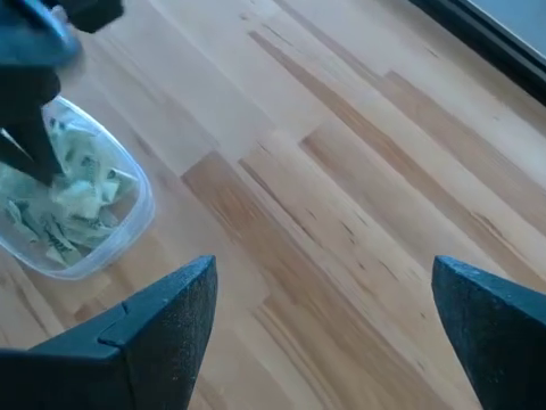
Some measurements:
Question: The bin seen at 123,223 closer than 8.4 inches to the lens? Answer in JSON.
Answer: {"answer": false}

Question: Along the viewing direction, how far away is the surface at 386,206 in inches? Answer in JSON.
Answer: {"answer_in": 11.4}

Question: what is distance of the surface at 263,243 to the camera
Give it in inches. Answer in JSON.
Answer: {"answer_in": 11.3}

